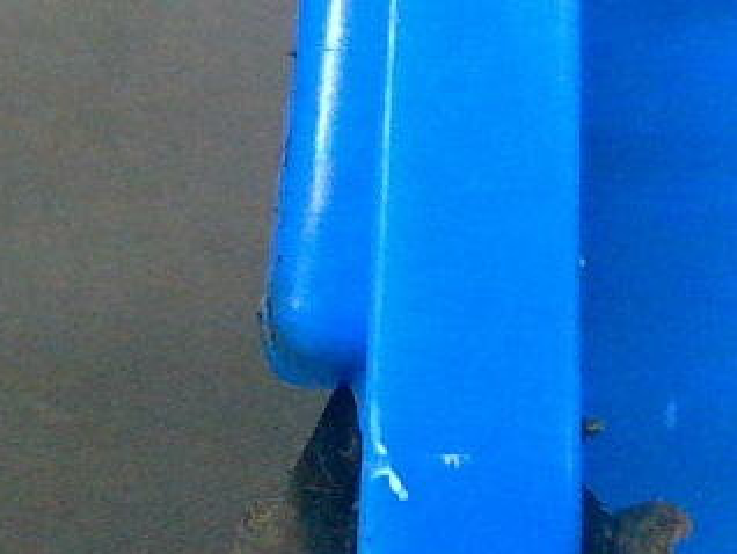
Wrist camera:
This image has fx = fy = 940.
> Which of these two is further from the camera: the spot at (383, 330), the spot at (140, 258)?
the spot at (140, 258)
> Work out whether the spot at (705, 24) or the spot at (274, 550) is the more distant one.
the spot at (705, 24)
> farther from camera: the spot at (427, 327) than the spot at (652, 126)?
no
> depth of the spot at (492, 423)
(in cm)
6.7 centimeters
